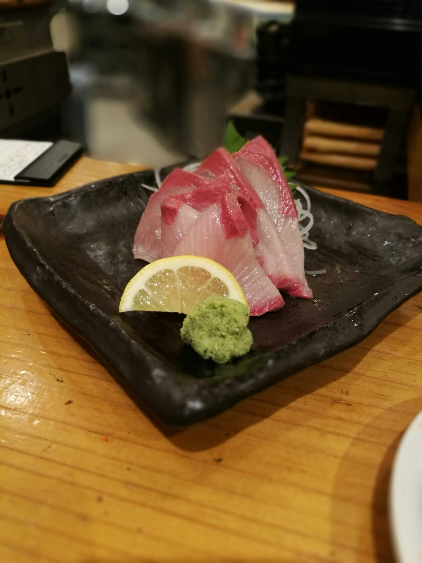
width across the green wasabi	28 mm.
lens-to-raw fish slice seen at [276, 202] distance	311 mm.
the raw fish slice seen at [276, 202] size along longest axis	88 mm.
